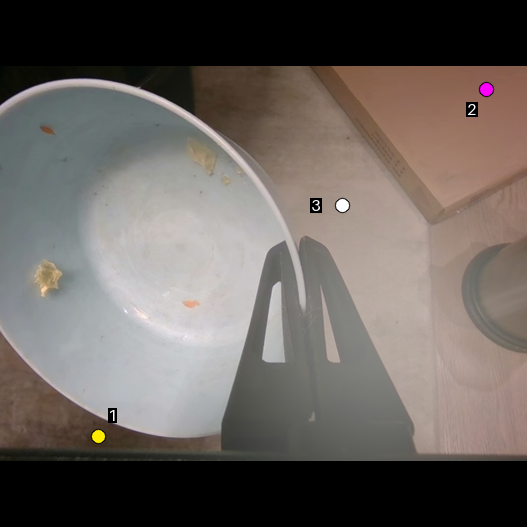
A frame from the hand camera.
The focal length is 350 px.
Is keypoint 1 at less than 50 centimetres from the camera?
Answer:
nope
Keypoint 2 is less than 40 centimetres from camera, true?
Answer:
nope
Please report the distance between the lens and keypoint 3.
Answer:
78 centimetres
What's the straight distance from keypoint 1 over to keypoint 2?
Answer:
108 centimetres
